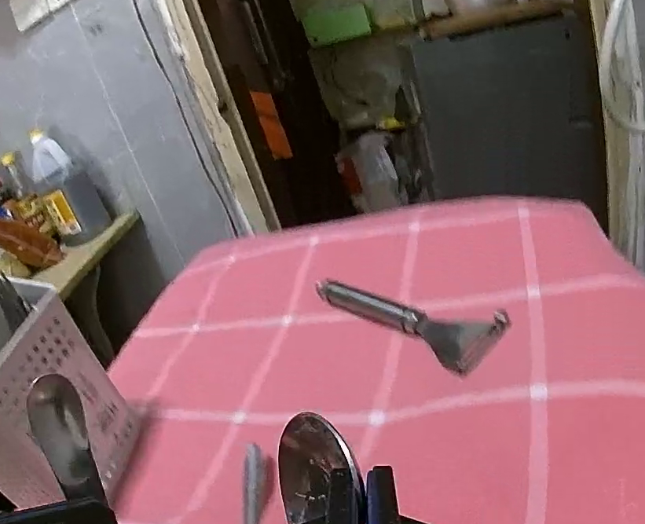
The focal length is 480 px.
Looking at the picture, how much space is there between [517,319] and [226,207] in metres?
0.706

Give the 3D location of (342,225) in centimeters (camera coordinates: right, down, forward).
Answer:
(2.0, -3.8, 50.6)

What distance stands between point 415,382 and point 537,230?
185 millimetres

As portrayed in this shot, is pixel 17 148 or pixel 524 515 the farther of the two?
pixel 17 148

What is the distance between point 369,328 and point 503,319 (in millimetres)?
105

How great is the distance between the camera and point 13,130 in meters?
0.874

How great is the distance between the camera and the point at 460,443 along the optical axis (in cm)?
23.9

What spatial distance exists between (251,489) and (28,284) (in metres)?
0.213

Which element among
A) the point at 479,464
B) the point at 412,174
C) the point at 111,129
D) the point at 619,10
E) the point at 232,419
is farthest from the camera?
the point at 412,174

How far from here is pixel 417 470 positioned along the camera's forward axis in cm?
23.7

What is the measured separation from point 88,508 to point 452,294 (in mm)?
294

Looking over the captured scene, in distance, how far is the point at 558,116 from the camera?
107.3cm

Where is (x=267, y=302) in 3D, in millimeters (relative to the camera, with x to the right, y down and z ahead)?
(-51, 36, 445)

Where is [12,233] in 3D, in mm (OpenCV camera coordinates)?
(-582, -82, 779)

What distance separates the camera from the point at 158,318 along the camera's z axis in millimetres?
499

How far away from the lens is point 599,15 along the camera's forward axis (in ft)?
2.131

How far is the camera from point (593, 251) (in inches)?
13.80

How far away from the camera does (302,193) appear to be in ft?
5.380

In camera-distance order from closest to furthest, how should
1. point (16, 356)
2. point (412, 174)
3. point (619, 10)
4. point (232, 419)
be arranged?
1. point (16, 356)
2. point (232, 419)
3. point (619, 10)
4. point (412, 174)

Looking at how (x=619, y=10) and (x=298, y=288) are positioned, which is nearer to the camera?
(x=298, y=288)

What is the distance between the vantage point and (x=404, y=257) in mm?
423

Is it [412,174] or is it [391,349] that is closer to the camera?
[391,349]

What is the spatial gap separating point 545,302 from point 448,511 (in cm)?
17.5
